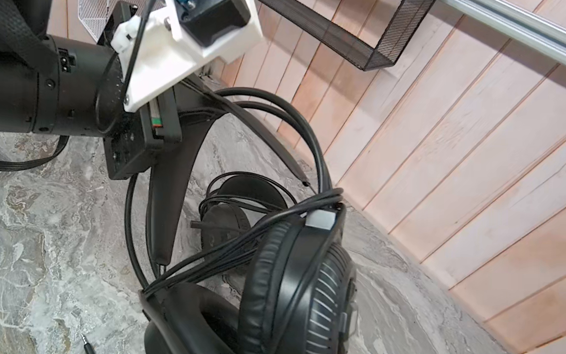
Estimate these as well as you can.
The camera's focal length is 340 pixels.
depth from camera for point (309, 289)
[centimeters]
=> 20.5 centimeters
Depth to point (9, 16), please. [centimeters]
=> 12.6 centimeters
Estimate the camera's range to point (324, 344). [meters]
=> 0.203 meters
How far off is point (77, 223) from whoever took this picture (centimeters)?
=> 46.3 centimeters
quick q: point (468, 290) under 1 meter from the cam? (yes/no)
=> yes
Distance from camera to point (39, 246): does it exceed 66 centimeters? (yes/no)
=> no
